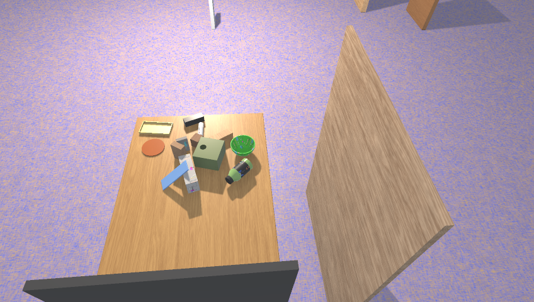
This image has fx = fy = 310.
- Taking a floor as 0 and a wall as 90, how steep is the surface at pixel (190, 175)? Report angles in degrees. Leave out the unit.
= 0
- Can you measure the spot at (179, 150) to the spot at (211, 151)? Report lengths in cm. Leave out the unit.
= 12
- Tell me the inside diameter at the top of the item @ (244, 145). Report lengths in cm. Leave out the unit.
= 9
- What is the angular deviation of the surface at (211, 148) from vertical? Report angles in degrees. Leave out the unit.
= 90
